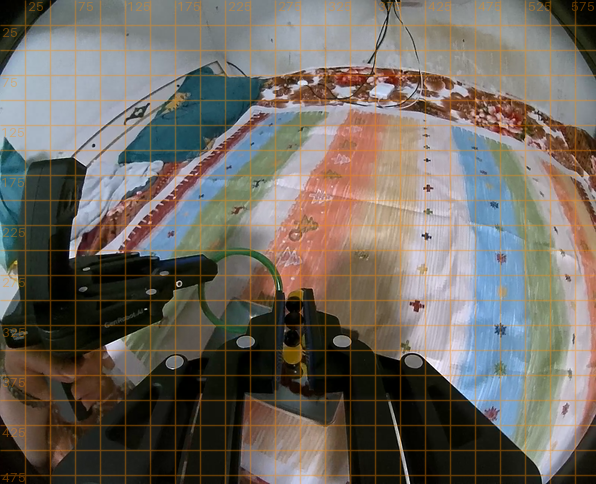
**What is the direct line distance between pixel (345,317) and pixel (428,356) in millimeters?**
114 mm

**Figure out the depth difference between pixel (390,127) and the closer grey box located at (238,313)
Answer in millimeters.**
285 mm

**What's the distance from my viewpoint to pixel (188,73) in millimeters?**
806 mm

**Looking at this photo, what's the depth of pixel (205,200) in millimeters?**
476 mm

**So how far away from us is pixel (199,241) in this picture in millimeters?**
396 mm

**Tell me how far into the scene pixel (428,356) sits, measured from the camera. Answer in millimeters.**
206 mm

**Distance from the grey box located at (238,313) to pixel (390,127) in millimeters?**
579 mm

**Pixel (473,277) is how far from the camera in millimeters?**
248 mm

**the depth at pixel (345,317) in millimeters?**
265 mm

